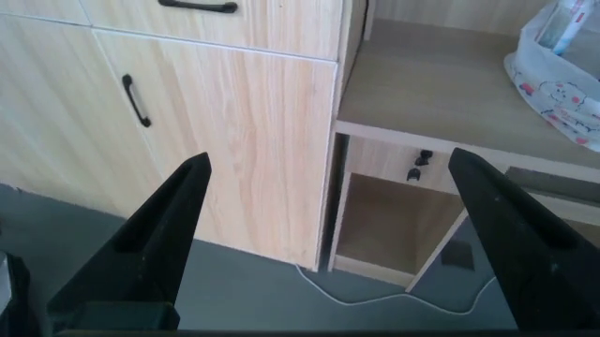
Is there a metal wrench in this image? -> no
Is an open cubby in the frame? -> yes
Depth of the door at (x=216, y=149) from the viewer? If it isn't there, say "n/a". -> 68.7 centimeters
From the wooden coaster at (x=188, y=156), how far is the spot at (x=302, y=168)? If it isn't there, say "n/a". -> n/a
